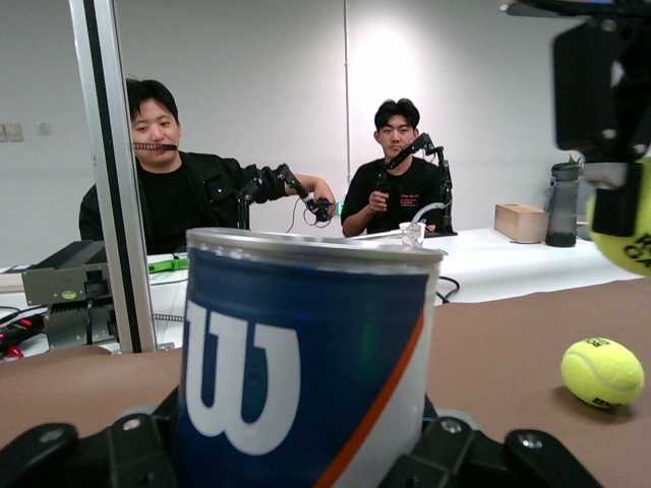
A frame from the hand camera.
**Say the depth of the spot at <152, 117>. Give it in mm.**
1201 millimeters

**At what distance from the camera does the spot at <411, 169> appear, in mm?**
1725 millimeters

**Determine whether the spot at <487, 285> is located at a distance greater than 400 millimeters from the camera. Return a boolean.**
True

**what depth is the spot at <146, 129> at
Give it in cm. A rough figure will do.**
121 centimeters

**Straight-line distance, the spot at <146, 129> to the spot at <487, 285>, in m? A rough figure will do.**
1.07 meters

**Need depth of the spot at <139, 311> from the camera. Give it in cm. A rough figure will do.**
49 centimeters

